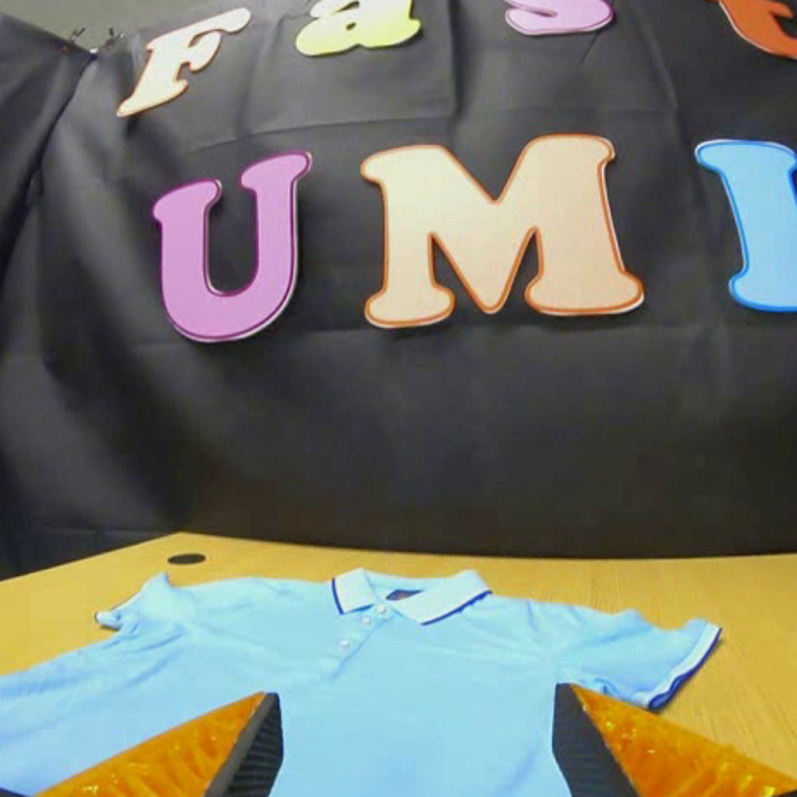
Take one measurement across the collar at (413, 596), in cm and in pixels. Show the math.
Actual span ≈ 15.0 cm
Edges: (333, 595), (480, 597)
Apparent span = sqrt((480 - 333)^2 + (597 - 595)^2) = 147 px
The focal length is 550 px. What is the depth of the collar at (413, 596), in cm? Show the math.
Distance = focal length * actual span / apparent span = 550 * 15.0 / 147 = 56.1 cm
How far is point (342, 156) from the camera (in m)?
0.707
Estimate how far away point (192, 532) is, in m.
0.853
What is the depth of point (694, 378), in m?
0.616
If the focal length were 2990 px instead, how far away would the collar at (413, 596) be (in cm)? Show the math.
Distance = focal length * actual span / apparent span = 2990 * 15.0 / 147 = 305.1 cm
